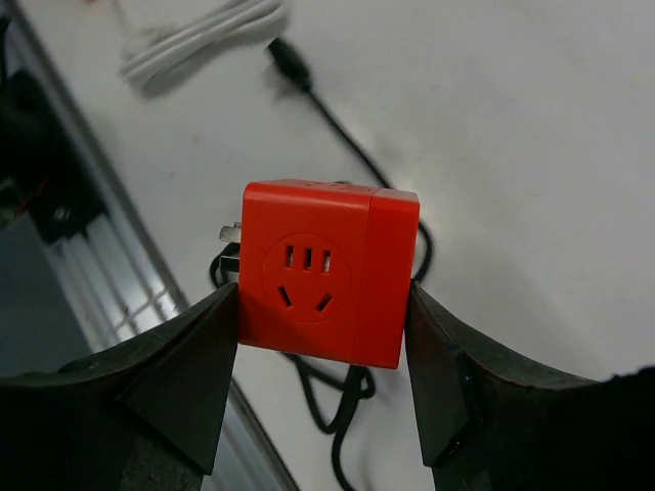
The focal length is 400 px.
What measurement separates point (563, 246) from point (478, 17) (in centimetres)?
20.9

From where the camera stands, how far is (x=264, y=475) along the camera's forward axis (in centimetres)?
31.9

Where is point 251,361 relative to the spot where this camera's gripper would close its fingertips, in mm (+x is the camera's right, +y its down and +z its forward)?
(-66, 81, 188)

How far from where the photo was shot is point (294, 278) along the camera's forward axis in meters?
0.136

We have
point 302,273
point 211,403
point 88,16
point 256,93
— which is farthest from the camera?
point 88,16

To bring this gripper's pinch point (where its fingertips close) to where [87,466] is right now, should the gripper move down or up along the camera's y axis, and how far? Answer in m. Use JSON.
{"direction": "down", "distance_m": 0.017}

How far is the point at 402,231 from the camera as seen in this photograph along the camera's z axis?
5.02 inches

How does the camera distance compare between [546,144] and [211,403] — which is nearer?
[211,403]

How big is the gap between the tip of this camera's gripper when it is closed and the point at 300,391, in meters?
0.203

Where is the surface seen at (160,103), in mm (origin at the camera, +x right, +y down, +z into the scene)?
(-177, -141, 402)

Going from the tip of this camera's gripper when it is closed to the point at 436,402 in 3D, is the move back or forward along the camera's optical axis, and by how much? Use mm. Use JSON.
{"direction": "back", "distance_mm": 53}

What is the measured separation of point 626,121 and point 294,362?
0.322 m

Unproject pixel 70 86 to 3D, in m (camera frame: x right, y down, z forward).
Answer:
(-0.289, -0.171, 0.432)

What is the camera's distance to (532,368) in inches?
2.86

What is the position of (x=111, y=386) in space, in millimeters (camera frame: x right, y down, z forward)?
(-36, 23, 64)

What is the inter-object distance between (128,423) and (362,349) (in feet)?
0.267

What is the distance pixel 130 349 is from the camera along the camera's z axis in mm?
85

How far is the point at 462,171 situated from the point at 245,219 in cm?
23.8

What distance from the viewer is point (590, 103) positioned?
0.314 metres

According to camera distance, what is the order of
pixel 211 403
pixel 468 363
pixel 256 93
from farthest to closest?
pixel 256 93, pixel 211 403, pixel 468 363

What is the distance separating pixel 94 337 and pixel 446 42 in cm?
41.6

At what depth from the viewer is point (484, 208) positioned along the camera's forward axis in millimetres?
318

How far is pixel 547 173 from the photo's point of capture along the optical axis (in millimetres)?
312

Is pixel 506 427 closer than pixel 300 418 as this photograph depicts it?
Yes

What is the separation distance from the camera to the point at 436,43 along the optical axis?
0.350 metres

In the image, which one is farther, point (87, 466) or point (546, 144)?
point (546, 144)

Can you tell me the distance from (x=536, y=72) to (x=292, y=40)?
0.221 m
